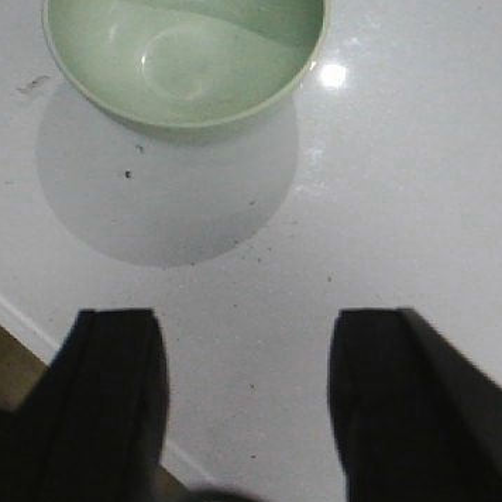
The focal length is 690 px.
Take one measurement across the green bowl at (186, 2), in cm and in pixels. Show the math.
Actual span ≈ 12.9 cm
Opposite edges: (44, 23), (325, 0)
Span in pixels = sqrt((325 - 44)^2 + (23 - 0)^2) = 282 px
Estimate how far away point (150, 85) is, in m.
0.366
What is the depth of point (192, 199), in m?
0.349
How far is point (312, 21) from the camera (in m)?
0.333
